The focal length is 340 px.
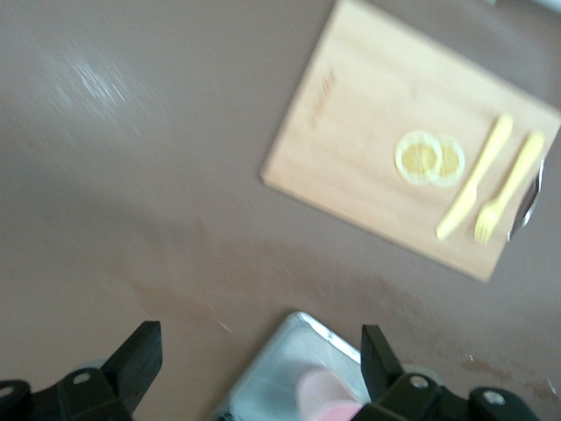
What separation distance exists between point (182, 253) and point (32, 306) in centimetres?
18.7

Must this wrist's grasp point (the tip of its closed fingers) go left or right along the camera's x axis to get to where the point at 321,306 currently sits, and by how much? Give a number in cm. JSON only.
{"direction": "right", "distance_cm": 6.0}

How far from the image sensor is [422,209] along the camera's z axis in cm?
44.0

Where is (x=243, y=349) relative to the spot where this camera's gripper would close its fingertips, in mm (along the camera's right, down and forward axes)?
(-41, 111, 270)

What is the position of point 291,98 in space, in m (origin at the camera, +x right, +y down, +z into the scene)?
(0.010, -0.141, 0.413)

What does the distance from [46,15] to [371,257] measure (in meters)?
0.474

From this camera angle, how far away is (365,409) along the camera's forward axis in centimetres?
8.6

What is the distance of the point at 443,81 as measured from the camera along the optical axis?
1.400 feet

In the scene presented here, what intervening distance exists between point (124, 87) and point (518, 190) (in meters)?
0.516

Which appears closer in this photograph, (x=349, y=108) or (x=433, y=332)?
(x=349, y=108)

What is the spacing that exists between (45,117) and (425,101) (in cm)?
45.4

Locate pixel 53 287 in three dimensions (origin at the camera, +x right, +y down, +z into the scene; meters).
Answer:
(-0.274, 0.087, 0.403)

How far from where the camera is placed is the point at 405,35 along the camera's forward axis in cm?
41.5

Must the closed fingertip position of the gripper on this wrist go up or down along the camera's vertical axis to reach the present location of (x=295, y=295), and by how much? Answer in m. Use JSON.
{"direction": "down", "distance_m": 0.041}

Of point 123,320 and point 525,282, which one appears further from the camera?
point 525,282

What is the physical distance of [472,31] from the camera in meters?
0.428

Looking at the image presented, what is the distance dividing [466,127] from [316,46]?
219mm

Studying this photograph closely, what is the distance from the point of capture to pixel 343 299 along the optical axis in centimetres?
44.3

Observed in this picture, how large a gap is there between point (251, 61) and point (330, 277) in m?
0.283

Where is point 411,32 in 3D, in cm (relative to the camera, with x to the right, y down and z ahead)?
(15.9, -22.4, 41.6)

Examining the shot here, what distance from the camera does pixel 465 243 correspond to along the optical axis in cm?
45.2

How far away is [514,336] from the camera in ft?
1.560

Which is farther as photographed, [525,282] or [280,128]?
[525,282]

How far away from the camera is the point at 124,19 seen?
15.14 inches

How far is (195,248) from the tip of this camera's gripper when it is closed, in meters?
0.271
